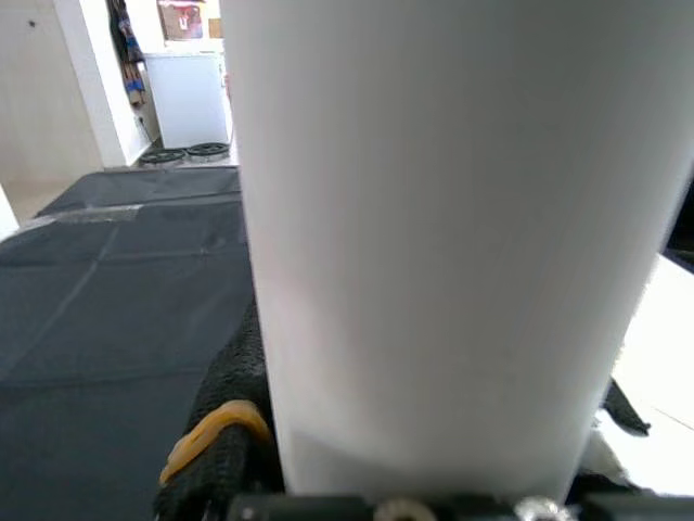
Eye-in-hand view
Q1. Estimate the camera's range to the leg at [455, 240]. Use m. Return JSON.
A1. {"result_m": 0.046}

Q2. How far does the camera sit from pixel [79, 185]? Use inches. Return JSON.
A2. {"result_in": 26.6}

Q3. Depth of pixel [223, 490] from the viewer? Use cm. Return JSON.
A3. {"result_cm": 6.2}

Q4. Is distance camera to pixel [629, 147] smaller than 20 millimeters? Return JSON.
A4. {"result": false}

